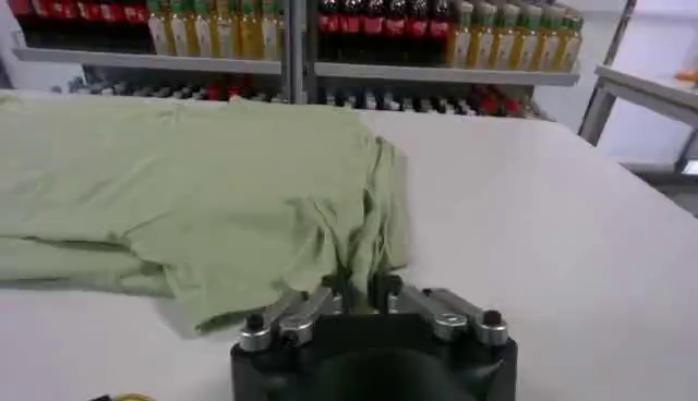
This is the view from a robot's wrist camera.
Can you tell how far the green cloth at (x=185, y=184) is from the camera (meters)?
0.325
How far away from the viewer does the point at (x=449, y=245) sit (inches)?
10.8
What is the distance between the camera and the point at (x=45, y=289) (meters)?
0.215
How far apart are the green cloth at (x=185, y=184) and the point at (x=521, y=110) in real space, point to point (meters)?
1.310
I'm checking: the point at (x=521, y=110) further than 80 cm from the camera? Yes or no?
yes
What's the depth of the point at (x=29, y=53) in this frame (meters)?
1.180
